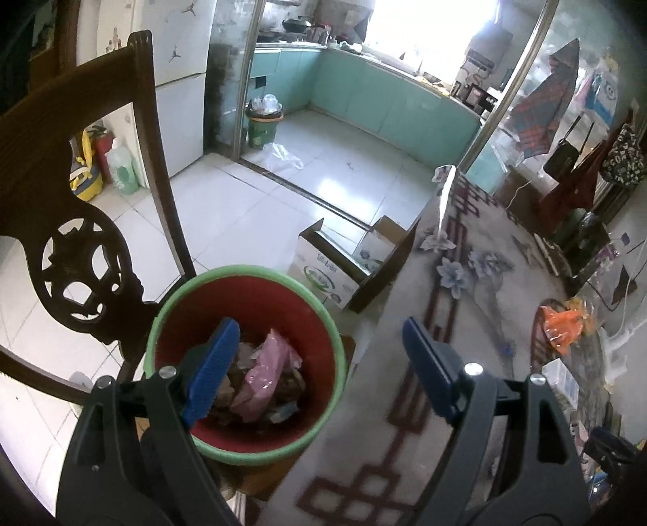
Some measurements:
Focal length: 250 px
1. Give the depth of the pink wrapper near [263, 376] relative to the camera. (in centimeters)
34.5 cm.
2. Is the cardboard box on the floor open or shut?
The cardboard box is open.
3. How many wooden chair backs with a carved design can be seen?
There is one carved wooden chair back.
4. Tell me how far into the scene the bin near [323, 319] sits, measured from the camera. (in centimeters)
30.8 cm.
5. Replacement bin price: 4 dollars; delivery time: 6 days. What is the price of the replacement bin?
The replacement bin costs 4 dollars.
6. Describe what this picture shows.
Two dark gripper arms reach toward a red bin with a green rim that sits between a carved wooden chair and a patterned table, with a kitchen with green cabinets behind.
